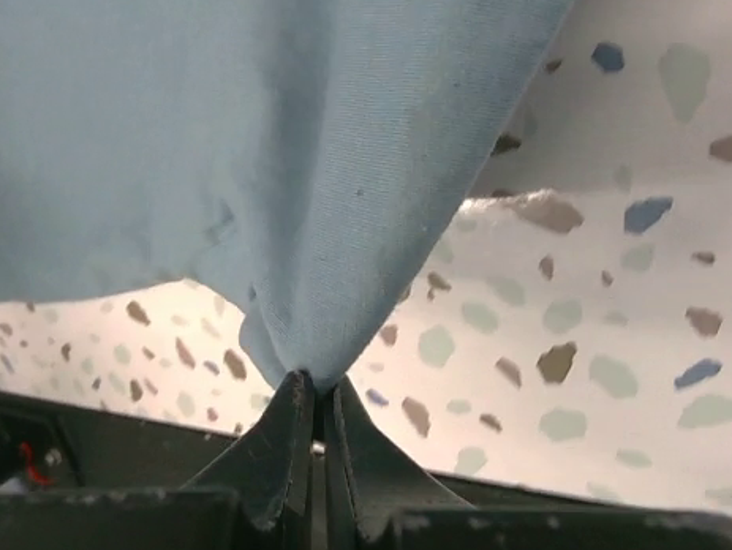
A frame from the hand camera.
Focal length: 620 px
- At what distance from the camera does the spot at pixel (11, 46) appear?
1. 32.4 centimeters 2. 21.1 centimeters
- 1. 32.4 centimeters
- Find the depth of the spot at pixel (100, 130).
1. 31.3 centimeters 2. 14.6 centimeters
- 1. 31.3 centimeters
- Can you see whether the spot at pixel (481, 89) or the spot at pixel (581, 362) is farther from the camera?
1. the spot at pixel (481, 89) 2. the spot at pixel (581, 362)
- 2. the spot at pixel (581, 362)
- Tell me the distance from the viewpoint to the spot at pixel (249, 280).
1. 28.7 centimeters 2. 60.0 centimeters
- 1. 28.7 centimeters
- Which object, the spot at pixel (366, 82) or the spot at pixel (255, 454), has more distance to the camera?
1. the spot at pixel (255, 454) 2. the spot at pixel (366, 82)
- 2. the spot at pixel (366, 82)
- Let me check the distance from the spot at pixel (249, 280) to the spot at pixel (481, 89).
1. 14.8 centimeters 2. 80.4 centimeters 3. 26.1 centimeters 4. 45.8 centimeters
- 1. 14.8 centimeters
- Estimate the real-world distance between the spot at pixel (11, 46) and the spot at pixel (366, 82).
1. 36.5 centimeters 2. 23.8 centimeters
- 2. 23.8 centimeters
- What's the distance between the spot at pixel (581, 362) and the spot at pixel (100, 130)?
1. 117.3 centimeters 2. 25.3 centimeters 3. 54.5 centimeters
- 2. 25.3 centimeters
